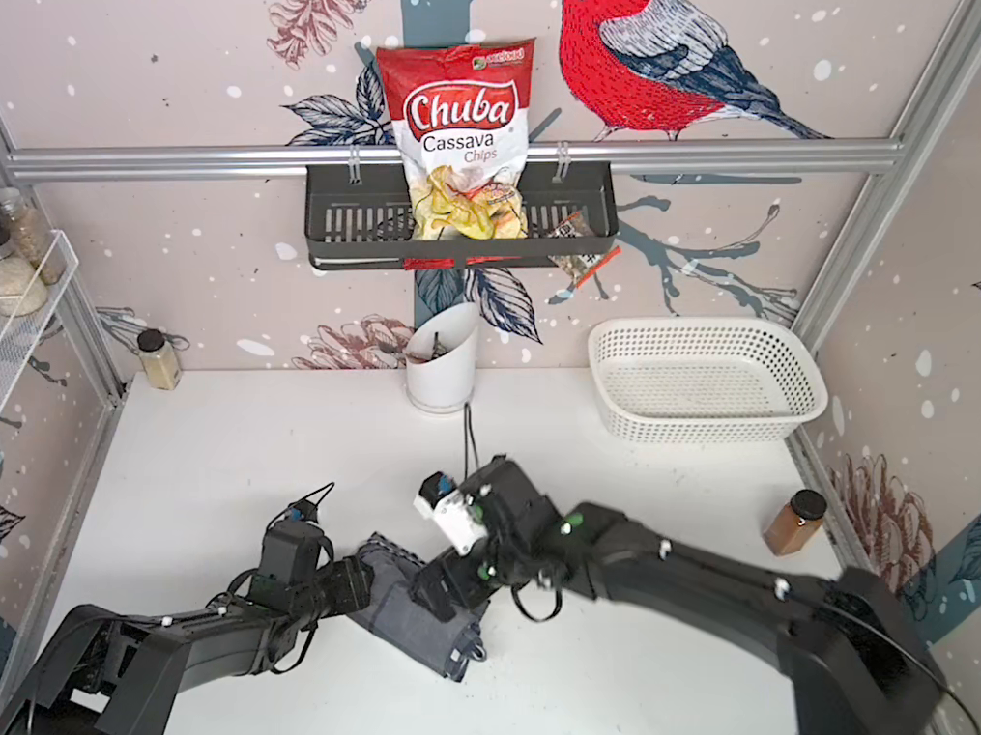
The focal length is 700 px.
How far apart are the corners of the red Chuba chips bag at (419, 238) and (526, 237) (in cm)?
13.7
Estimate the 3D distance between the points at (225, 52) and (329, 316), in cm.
42.9
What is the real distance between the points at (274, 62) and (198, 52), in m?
0.093
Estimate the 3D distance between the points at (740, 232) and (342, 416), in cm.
71.7
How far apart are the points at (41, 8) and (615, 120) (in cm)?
72.6
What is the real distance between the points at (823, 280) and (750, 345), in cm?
16.2
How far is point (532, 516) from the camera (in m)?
0.682
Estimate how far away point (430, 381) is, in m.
1.124
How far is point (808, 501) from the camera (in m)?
0.940
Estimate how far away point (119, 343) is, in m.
1.223
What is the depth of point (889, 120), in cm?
94.0
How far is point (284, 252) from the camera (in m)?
1.105
